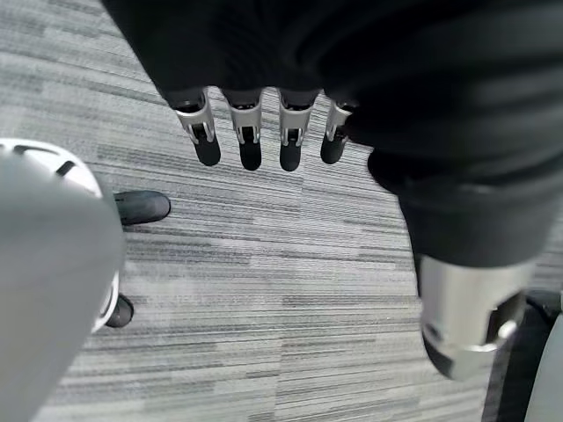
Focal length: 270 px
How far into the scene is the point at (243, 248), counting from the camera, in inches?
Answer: 24.3 in.
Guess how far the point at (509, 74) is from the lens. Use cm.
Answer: Depth: 4.1 cm.
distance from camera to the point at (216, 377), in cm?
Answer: About 63.2 cm from the camera.
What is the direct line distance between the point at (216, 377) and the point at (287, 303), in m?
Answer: About 0.228 m, straight-line.
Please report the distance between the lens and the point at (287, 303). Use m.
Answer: Depth: 0.674 m.
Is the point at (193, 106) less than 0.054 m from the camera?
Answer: No.
